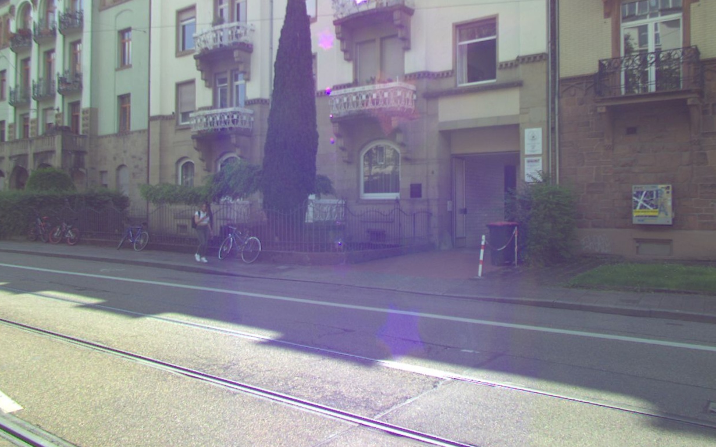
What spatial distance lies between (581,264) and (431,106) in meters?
7.20

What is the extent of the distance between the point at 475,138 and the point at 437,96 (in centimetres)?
183

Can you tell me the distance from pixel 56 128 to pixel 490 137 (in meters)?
26.1

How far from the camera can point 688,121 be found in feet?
50.2

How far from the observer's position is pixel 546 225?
1455 centimetres

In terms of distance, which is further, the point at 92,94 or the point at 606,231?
the point at 92,94

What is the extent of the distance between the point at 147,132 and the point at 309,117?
15527mm

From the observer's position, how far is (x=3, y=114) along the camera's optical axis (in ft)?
125

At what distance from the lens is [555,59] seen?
56.5 feet

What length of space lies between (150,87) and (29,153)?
933cm

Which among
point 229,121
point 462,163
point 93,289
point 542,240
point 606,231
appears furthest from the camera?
point 229,121

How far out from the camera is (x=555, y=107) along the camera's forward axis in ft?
56.2

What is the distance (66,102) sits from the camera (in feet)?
107

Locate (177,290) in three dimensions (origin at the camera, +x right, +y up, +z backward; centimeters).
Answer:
(-344, -123, -1092)

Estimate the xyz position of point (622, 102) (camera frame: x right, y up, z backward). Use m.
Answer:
(6.86, 3.08, -15.32)

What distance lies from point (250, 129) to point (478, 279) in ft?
47.0

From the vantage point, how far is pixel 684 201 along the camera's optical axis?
15.3m

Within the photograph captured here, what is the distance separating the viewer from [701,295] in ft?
33.0

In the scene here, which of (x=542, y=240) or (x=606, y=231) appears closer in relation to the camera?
(x=542, y=240)

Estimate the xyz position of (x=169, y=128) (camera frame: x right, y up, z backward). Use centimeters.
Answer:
(-924, 450, -2775)

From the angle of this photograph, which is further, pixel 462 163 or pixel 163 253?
pixel 462 163

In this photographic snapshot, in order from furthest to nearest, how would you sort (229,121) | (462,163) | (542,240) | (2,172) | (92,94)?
(2,172), (92,94), (229,121), (462,163), (542,240)

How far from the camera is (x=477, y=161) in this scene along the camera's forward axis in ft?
71.4
